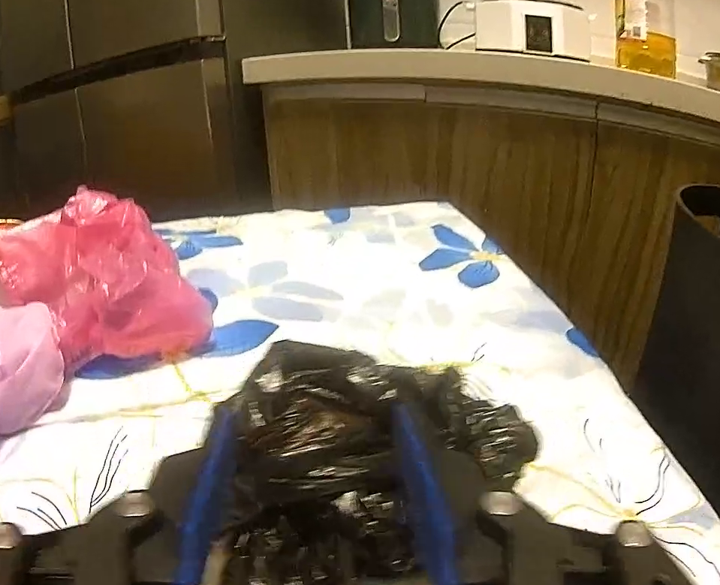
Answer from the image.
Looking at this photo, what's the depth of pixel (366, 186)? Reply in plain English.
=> The camera sees pixel (366, 186) at a depth of 84.7 centimeters.
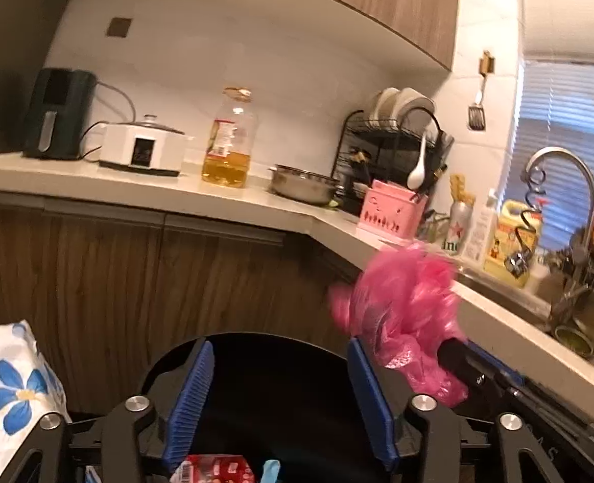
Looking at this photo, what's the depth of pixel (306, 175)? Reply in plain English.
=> The camera sees pixel (306, 175) at a depth of 108.6 centimeters.
